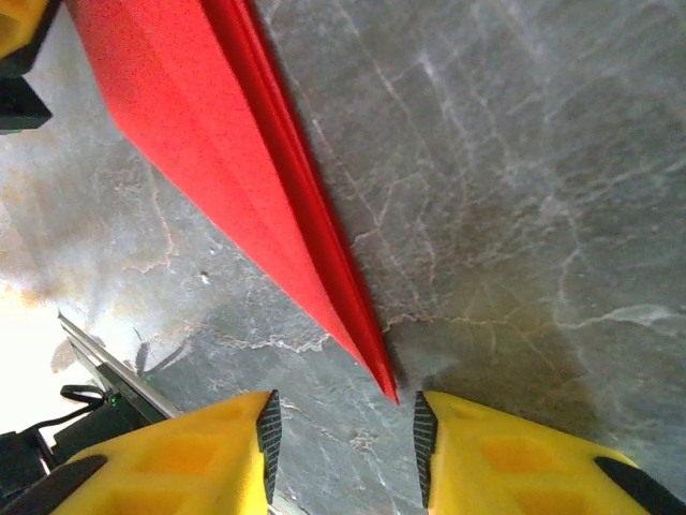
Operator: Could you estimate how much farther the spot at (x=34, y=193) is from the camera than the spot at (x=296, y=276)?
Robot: 22.4 centimetres.
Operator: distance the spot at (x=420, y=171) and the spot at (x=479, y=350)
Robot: 3.4 centimetres.
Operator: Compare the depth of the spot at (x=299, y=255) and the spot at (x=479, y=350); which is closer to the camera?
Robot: The spot at (x=479, y=350).
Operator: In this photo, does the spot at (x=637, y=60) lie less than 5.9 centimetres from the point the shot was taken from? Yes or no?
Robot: Yes.
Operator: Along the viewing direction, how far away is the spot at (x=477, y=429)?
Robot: 7.3 centimetres.
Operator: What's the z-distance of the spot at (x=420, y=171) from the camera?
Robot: 6.9 centimetres.
